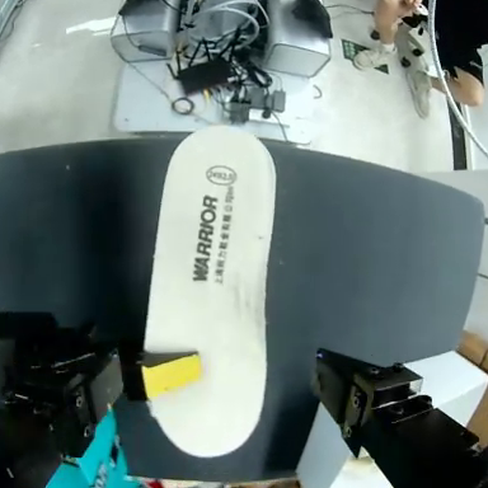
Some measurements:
- How far should the jaws open to grab the white insole?
A: 12.7 inches B: 2.7 inches C: 5.9 inches
- B
- What distance is the shoe at (370, 57) from the camera at?
A: 67.7 inches B: 129.8 inches C: 35.3 inches D: 249.2 inches
- C
